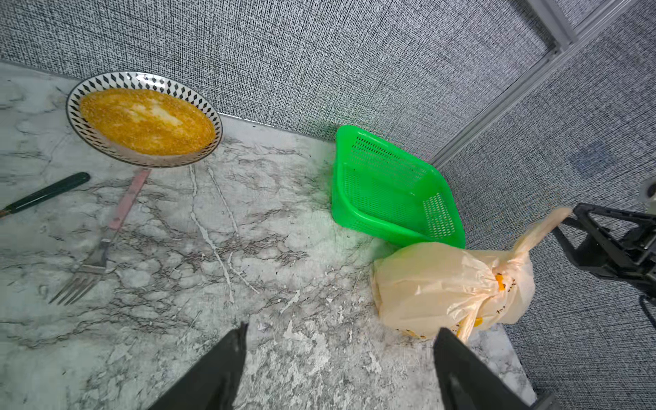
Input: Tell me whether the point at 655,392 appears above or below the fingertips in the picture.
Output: The point at 655,392 appears below the fingertips in the picture.
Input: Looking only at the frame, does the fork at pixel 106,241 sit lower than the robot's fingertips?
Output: No.
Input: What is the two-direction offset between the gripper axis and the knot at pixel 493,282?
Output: You'd move 8.9 inches right and 5.8 inches down.
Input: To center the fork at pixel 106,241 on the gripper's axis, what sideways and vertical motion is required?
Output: Move the gripper 12.1 inches left and 3.4 inches down.
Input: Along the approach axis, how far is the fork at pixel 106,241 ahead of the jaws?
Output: 7.6 inches along the approach axis.
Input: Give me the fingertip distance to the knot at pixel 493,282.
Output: The gap is 12.9 inches.
